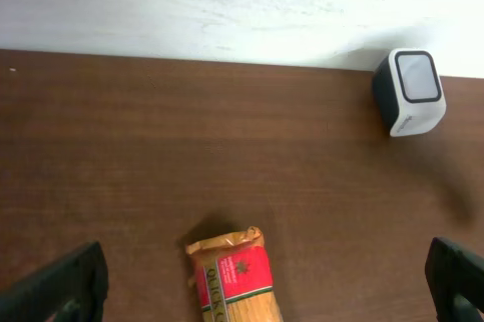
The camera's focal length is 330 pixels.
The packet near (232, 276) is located 27.2 centimetres from the end effector's fingertips.
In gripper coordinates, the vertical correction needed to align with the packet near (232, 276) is 20.5 centimetres down.
